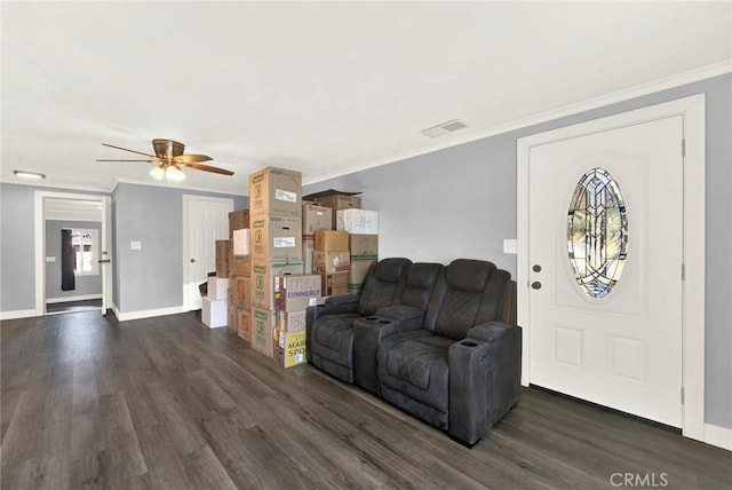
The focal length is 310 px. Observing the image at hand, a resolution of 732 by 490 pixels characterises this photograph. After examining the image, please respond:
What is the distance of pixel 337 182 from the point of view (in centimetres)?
469

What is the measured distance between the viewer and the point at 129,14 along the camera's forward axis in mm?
1402

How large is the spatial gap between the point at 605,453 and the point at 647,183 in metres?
1.77

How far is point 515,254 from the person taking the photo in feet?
8.98

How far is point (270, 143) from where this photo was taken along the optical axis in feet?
10.6

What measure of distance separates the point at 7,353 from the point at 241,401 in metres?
3.25

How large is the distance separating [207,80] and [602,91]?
106 inches

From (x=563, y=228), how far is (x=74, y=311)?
7785 mm

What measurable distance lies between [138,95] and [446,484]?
3.08 metres

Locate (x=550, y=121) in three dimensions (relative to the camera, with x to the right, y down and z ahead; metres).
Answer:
(1.53, -1.02, 2.55)

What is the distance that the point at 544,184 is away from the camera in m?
2.59

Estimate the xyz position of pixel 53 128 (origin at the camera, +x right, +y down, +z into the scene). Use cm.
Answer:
(-279, -104, 275)

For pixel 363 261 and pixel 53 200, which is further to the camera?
pixel 53 200

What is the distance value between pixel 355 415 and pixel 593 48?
2.74 meters

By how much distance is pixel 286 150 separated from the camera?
3480 millimetres

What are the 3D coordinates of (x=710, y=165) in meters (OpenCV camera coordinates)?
(2.13, -0.49, 1.90)

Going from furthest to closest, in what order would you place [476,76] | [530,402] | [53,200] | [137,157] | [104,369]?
[53,200] > [137,157] > [104,369] > [530,402] > [476,76]

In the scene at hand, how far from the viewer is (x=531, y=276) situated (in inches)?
105

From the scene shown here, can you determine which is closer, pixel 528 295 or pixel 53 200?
pixel 528 295

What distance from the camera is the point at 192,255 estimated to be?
5664 millimetres

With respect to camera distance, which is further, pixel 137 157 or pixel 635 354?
pixel 137 157

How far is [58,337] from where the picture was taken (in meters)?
4.14

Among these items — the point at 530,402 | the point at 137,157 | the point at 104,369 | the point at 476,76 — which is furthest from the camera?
the point at 137,157
